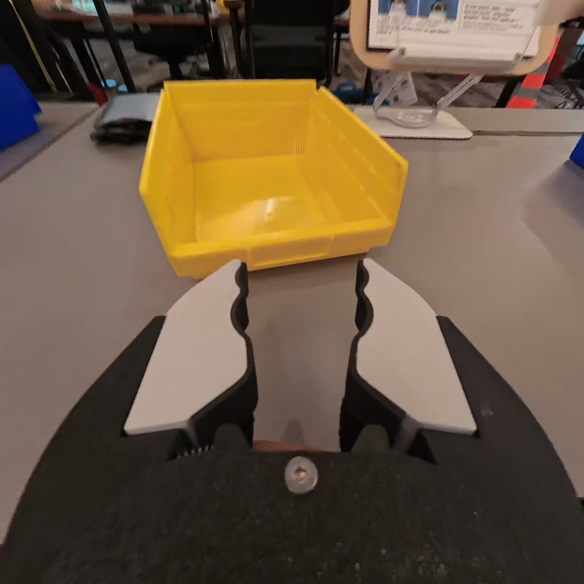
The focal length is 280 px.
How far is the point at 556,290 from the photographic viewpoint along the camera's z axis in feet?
0.883

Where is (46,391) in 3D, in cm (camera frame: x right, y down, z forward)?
(-17.5, 7.1, 21.1)

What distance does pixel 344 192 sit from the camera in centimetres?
33.3

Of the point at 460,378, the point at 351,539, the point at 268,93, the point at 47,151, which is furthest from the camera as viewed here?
the point at 47,151

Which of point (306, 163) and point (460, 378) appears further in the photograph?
point (306, 163)

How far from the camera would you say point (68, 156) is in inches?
17.85

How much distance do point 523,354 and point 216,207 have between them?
35.8 centimetres

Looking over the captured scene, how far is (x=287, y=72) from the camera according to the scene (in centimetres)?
155.6

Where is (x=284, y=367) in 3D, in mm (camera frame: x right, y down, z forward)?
(-5, 58, 220)

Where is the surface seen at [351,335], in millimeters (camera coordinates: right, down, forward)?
(52, 37, 238)

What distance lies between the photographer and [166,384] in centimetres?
7.1

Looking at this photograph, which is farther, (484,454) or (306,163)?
(306,163)

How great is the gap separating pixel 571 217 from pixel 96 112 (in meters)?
0.872

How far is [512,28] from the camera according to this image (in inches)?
16.03

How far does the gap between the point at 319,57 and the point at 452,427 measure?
199.9 cm

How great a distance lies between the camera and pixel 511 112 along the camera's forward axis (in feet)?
2.083

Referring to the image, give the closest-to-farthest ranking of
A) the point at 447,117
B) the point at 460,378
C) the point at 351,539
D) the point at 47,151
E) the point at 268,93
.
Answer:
the point at 351,539 → the point at 460,378 → the point at 268,93 → the point at 47,151 → the point at 447,117

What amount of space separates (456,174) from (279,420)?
454 mm

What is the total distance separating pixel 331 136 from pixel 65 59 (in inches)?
50.58

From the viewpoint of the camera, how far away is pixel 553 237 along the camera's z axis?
0.324 m

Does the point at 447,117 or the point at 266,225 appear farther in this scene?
the point at 447,117

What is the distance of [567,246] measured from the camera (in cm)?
31.3

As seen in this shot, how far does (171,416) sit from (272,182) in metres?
0.387
